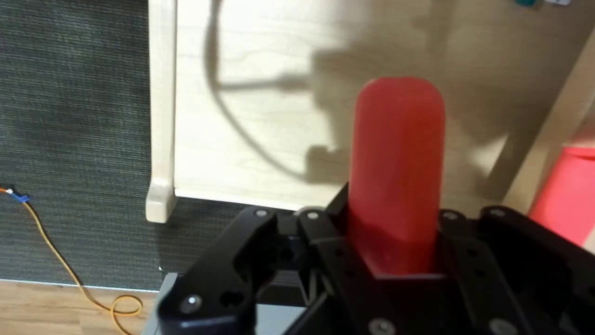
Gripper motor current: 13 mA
Prompt: What's the range from the camera to the spot at x=62, y=84, in cm? Just the number.
Response: 95.2

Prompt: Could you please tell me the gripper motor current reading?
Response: The gripper motor current is 13 mA.

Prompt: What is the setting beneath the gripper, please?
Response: The gripper is above a pale wooden surface, with dark woven material beside it.

Prompt: Hey, which is nearer the camera, the spot at x=570, y=171 or the spot at x=82, y=266?
Response: spot at x=570, y=171

Prompt: Tell me: the spot at x=19, y=174 or the bare light-wood pullout table @ x=260, y=121, which is nearer the camera?
Response: bare light-wood pullout table @ x=260, y=121

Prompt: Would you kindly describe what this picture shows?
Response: A black gripper holds a smooth, rounded red object above a light wooden surface, with dark woven fabric to the left, an orange cord at the lower left and another red item at the right edge.

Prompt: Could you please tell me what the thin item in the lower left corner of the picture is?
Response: It is an orange cord or cable with a loop in it.

Prompt: How far is the spot at x=82, y=266 from the bare light-wood pullout table @ x=260, y=121, in cm? Just the number.
Response: 132.4

